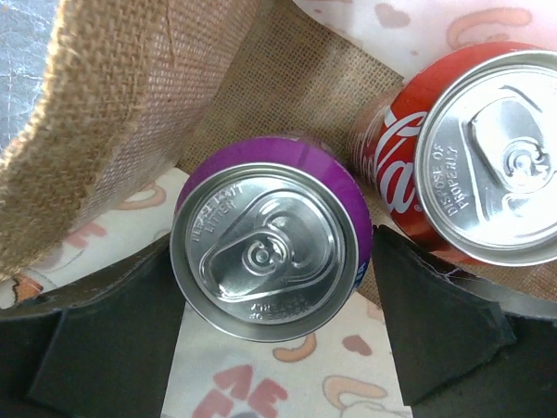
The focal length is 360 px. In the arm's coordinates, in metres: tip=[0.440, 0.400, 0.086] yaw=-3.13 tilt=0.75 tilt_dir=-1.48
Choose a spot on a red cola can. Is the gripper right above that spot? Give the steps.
Red cola can: at (504, 150)
Spot straight below the gripper: (281, 237)
Offset right in the image ≈ 0.061 m
Offset up in the image ≈ 0.036 m
Image right, in the arm's axes = (cos(yaw), sin(yaw)) = (cos(-3.13), sin(-3.13)) = (-1.000, -0.012)
Image up, in the arm's axes = (-sin(yaw), cos(yaw)) = (0.012, -1.000)
Move = offset right × image right + offset up × image up = 0.061 × (-1.000, -0.012) + 0.036 × (0.012, -1.000) = (-0.061, -0.037) m
Goal = tip + move = (0.440, 0.400) + (-0.061, -0.037) = (0.379, 0.363) m
Distance to move = √((-0.061)² + (-0.037)²) = 0.071 m
Lined up (within 0.02 m)? 0.071 ≥ 0.02, so no
